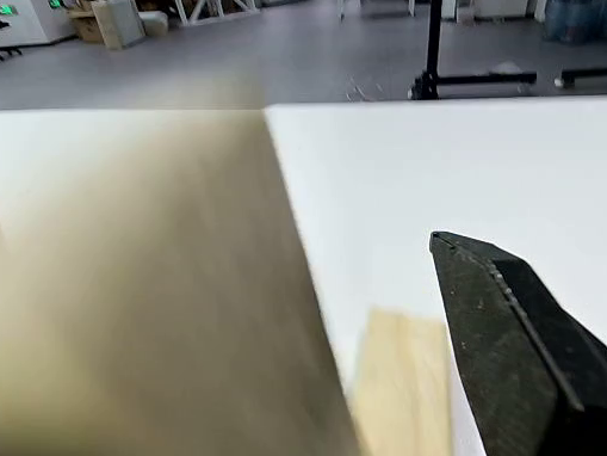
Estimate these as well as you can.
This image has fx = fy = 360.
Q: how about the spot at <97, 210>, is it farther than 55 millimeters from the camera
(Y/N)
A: Y
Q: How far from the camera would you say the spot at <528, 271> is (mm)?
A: Close to 68 millimeters.
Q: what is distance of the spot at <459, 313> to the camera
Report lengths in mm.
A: Close to 82 millimeters.
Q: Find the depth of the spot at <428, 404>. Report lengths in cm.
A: I'd estimate 14.7 centimeters.
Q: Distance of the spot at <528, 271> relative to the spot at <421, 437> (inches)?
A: Estimated: 3.9 inches.
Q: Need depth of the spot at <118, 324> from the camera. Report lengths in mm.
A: Depth: 65 millimeters.
